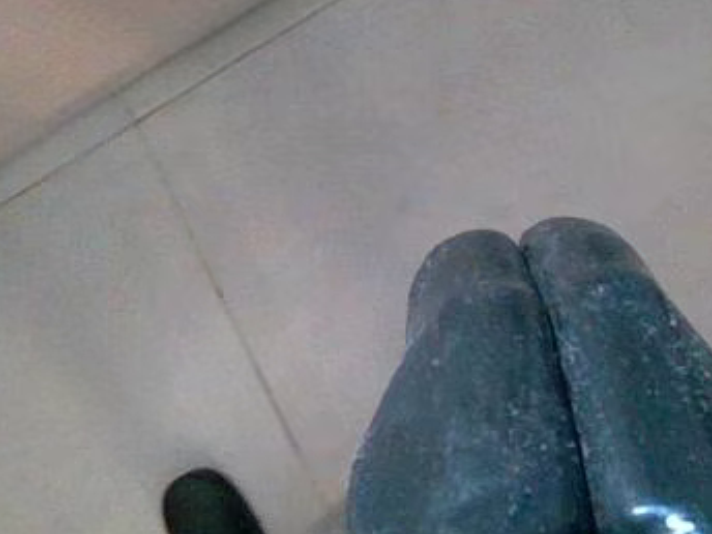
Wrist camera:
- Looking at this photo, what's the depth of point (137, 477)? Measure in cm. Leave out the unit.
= 69.2
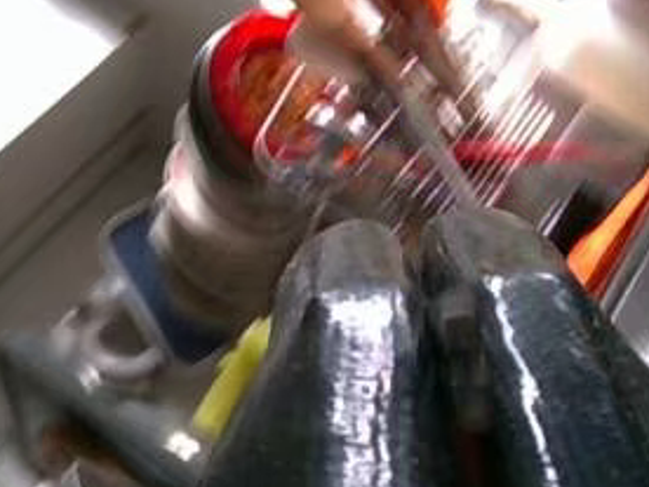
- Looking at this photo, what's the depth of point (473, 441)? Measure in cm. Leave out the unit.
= 6.6
